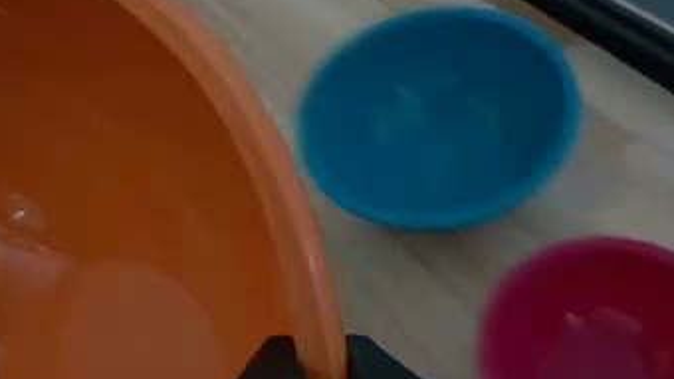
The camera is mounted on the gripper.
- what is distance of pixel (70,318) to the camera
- 16.3 cm
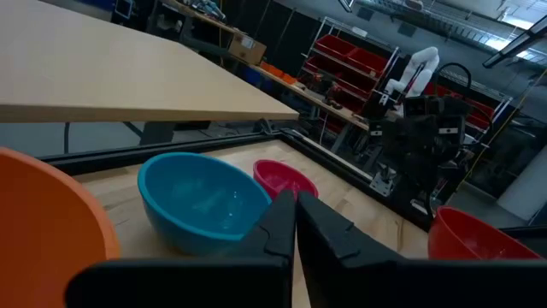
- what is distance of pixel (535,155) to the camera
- 398.5 cm
